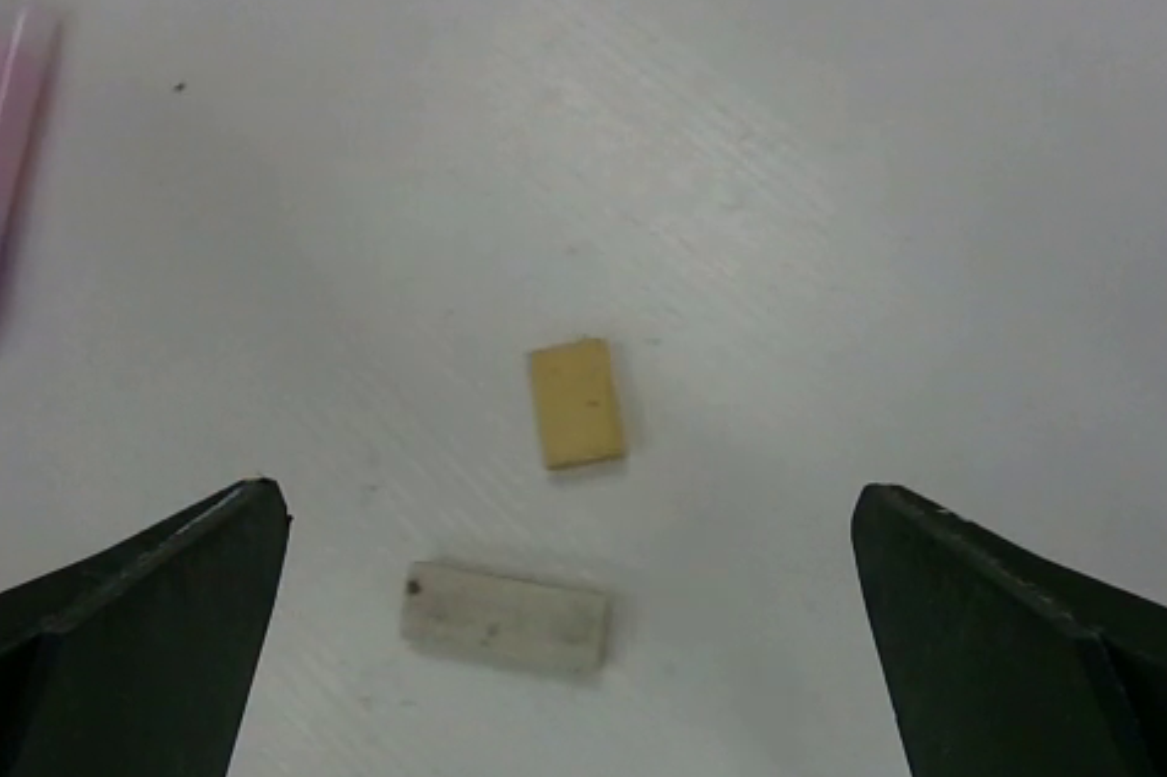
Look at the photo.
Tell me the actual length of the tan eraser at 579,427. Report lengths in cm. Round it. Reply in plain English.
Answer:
It measures roughly 3 cm.
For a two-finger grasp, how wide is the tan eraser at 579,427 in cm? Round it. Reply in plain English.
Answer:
2 cm wide.
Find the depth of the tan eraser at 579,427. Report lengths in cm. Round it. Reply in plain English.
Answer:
The camera is 26 cm from the tan eraser at 579,427.
